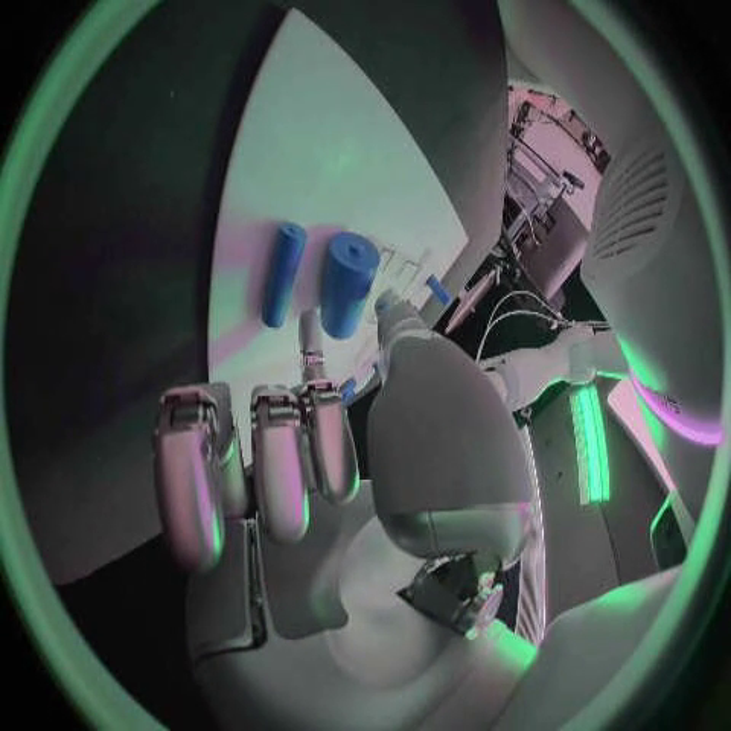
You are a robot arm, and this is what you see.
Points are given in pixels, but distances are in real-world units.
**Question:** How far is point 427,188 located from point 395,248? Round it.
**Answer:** 6 centimetres

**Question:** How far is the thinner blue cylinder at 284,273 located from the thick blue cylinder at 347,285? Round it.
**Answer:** 4 centimetres

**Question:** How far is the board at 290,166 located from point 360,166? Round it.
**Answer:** 4 centimetres

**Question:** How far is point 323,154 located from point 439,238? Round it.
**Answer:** 20 centimetres

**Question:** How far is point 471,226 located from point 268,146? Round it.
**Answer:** 35 centimetres

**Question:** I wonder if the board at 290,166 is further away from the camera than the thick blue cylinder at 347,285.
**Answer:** nope

